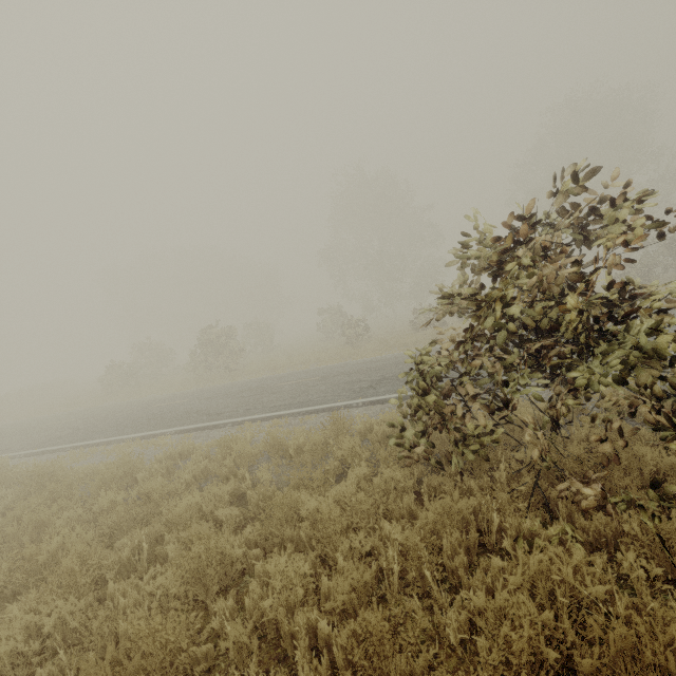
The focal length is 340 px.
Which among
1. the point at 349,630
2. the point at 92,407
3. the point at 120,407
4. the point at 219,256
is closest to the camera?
the point at 349,630

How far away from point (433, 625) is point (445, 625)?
17 cm

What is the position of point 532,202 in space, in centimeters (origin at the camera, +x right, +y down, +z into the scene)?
(196, -136, 339)

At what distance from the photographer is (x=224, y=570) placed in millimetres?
3857

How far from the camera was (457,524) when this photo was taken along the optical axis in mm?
3869

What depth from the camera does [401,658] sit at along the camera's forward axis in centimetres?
239

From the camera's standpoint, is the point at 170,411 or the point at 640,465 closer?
the point at 640,465

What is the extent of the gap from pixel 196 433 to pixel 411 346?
11.9 metres

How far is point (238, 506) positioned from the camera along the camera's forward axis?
5629mm

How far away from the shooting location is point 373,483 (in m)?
4.91

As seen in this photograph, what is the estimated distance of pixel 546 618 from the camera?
2281mm

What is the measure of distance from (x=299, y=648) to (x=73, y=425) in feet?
51.5

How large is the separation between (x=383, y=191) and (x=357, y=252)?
26.1ft

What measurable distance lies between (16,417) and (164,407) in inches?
668

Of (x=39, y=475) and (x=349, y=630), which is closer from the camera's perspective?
(x=349, y=630)

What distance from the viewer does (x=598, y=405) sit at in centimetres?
355

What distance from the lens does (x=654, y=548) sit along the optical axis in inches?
116

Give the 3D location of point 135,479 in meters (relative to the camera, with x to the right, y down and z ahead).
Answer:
(-4.27, 2.97, 7.13)

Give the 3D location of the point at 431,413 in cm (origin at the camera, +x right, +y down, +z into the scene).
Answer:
(131, 106, 475)

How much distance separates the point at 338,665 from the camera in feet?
8.39

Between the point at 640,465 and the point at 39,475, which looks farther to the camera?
the point at 39,475

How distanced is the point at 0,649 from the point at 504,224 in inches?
252

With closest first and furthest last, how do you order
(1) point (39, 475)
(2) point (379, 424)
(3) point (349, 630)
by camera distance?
(3) point (349, 630)
(2) point (379, 424)
(1) point (39, 475)
